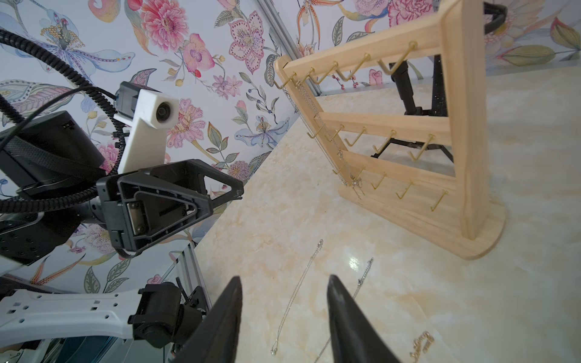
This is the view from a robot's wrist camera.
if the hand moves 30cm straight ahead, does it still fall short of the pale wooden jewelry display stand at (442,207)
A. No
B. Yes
A.
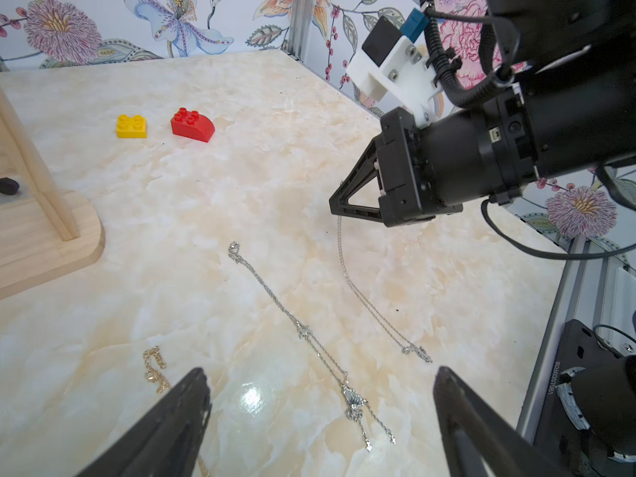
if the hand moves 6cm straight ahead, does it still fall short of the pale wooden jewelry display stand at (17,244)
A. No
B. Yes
B.
